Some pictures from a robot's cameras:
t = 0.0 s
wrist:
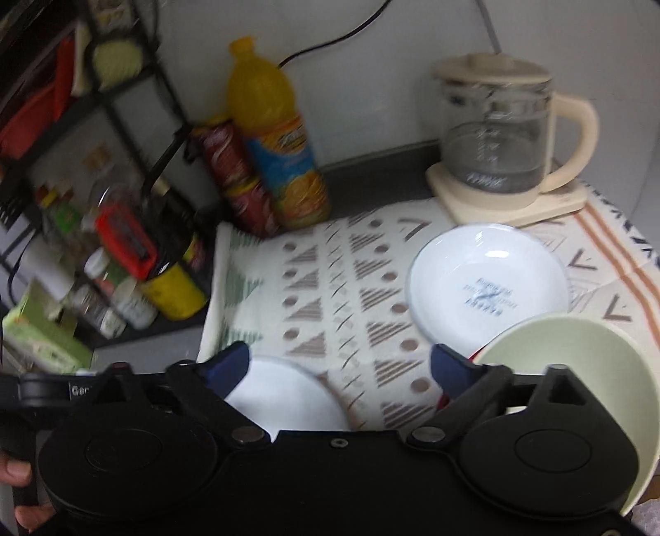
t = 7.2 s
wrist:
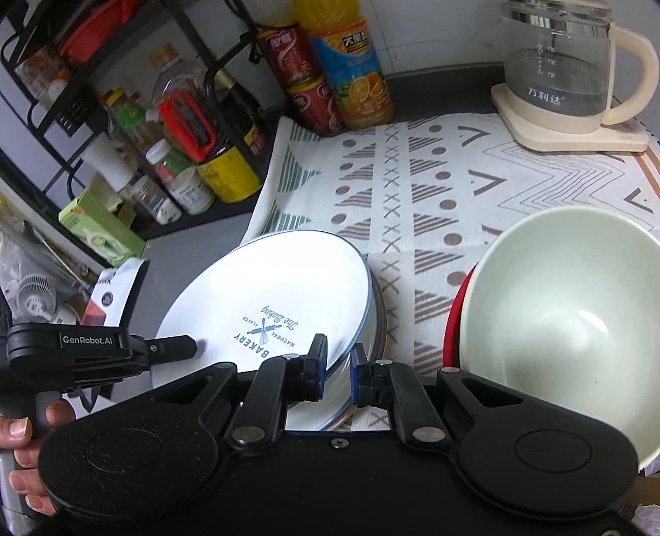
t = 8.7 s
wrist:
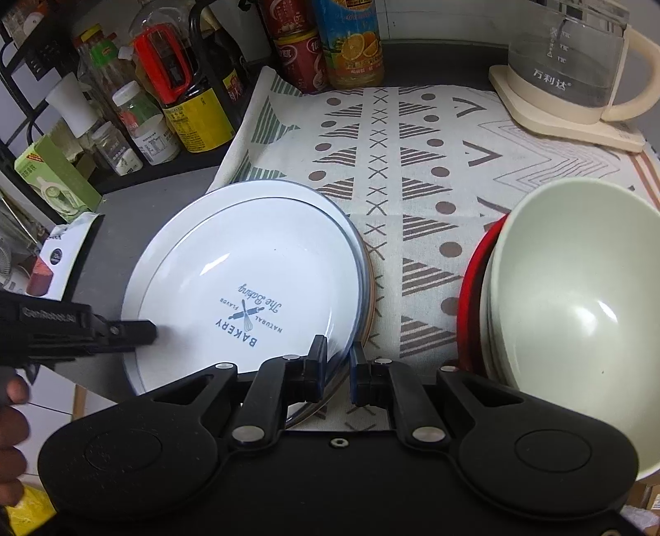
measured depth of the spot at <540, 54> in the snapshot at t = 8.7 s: 20.8 cm
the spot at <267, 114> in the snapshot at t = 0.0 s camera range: 31.5 cm
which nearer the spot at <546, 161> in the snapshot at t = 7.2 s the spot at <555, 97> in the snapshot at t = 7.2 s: The spot at <555, 97> in the snapshot at t = 7.2 s
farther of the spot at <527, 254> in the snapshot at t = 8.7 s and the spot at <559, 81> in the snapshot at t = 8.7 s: The spot at <559, 81> in the snapshot at t = 8.7 s
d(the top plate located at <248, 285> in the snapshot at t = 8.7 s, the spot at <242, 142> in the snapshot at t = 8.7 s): 17.9 cm
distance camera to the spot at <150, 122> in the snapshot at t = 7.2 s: 34.6 cm
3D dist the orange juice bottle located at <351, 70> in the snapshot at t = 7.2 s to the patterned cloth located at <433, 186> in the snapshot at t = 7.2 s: 18.6 cm
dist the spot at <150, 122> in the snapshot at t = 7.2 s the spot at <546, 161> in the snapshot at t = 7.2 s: 52.7 cm
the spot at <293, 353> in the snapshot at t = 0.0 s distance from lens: 31.5 cm
